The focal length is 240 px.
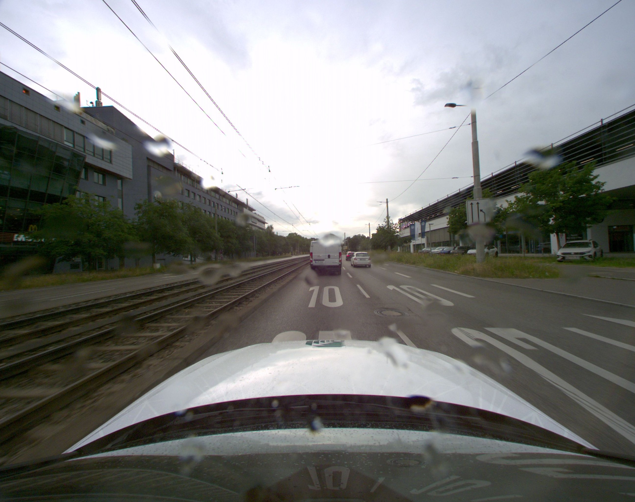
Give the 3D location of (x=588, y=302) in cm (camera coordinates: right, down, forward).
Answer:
(761, 148, 679)

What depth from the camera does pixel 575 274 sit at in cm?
1071

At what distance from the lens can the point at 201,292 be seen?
921 cm

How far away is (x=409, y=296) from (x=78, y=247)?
27428 mm

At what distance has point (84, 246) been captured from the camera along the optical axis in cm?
2134

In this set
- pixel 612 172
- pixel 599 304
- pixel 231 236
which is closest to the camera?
pixel 599 304

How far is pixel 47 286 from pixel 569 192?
127 feet

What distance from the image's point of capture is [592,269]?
39.5ft

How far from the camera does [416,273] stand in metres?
15.4

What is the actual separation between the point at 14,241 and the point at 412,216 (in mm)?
79206

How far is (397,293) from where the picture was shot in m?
8.41

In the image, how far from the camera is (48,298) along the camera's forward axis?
10664 mm

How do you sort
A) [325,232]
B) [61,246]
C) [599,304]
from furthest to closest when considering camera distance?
[61,246] > [325,232] > [599,304]

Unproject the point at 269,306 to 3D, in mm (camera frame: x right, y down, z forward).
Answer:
(-1470, 1557, 6617)

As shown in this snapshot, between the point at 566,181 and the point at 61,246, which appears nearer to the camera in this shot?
the point at 566,181

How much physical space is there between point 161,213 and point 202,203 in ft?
122

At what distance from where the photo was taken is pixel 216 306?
7.24 metres

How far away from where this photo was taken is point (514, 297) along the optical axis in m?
7.53

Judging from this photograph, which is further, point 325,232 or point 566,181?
point 566,181

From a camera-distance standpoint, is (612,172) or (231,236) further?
(231,236)

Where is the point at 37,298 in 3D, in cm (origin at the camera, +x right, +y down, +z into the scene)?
(-1312, 222, 1095)

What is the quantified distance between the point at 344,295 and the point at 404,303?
205 cm

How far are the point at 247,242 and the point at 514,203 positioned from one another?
50428 millimetres
